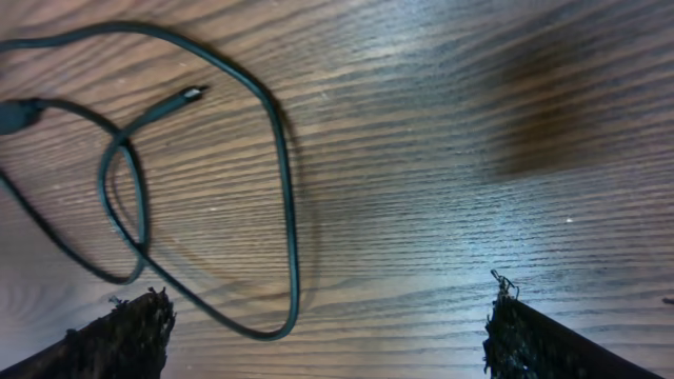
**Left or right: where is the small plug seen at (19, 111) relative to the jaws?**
Left

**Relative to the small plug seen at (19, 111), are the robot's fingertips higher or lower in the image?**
Lower

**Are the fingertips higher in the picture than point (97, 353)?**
Yep

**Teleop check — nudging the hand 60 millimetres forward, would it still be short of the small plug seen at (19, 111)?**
Yep

